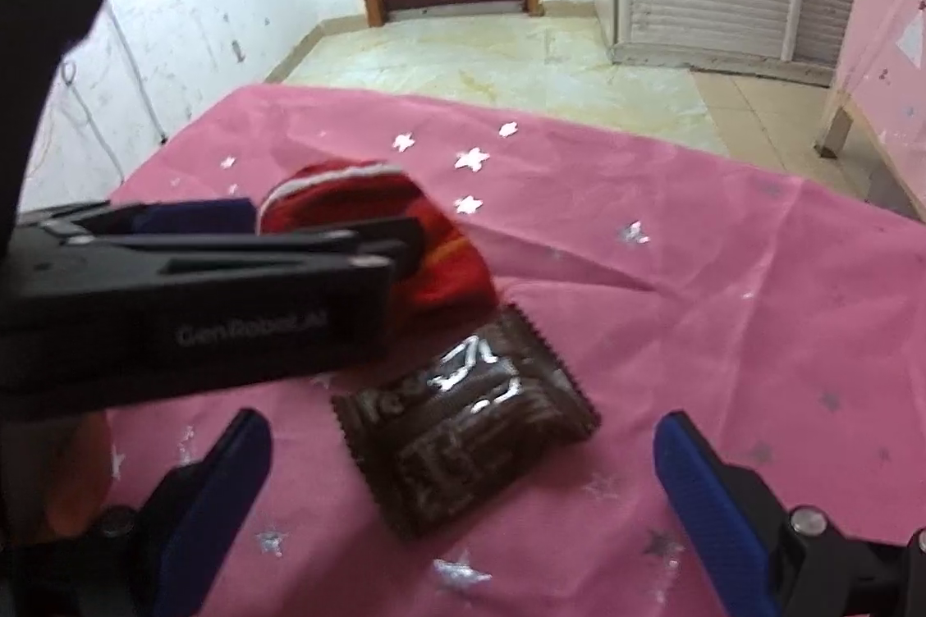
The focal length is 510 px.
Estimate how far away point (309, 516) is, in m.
0.127
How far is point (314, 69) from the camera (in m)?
2.155
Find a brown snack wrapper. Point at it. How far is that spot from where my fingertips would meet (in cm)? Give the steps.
Where the fingertips would meet: at (466, 425), depth ≈ 12.9 cm
Brown snack wrapper: at (437, 440), depth ≈ 12.6 cm
Ahead = object depth − fingertip depth = 12.6 − 12.9 = -0.3 cm
Right of the fingertips ≈ -0.8 cm
Down from the fingertips ≈ 0.3 cm
Distance = √(ahead² + right² + down²) = √((-0.3)² + (-0.8)² + 0.3²) = 0.9 cm
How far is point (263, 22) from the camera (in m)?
1.923
